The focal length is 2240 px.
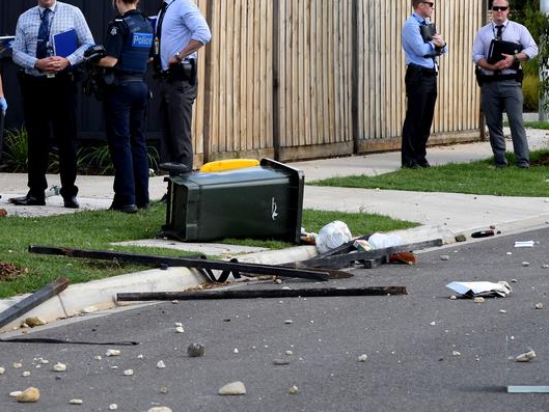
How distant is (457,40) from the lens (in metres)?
32.5

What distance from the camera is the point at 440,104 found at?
32220mm

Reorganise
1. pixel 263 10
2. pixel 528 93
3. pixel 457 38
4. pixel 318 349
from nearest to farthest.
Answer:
1. pixel 318 349
2. pixel 263 10
3. pixel 457 38
4. pixel 528 93

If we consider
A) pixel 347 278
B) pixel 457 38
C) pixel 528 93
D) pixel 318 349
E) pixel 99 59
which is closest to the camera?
pixel 318 349

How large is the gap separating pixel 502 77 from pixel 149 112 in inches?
171

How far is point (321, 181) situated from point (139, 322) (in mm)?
11553

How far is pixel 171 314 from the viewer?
13237mm

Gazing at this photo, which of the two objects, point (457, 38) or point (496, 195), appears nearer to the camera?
point (496, 195)

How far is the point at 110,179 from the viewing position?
24383 mm

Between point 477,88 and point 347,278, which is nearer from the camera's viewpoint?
point 347,278

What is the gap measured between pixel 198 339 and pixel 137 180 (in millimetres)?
7613

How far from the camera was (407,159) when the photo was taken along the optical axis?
87.7 feet

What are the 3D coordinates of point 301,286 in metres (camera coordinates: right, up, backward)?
(0.18, -0.53, -14.72)

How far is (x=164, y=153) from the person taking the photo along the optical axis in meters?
23.1

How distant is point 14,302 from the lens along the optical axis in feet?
43.0

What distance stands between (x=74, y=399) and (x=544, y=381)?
7.12 ft

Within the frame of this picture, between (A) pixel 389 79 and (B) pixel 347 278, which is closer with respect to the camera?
(B) pixel 347 278

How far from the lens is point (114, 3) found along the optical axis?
19.5 metres

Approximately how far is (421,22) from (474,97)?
24.9ft

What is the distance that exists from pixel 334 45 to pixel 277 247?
491 inches

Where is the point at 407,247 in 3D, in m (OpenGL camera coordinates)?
(1.02, -0.32, -17.16)

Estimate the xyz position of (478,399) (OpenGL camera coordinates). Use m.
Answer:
(0.89, -0.84, -9.78)

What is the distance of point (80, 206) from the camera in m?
20.6
